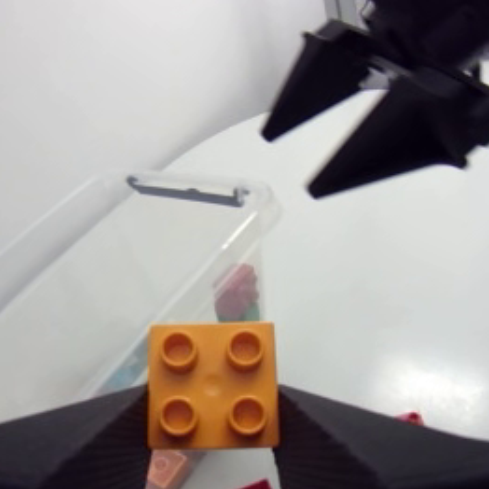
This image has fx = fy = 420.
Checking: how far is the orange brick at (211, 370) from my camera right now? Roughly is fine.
It's roughly 10 cm from the lens.
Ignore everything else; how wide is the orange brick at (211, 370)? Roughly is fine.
3 cm
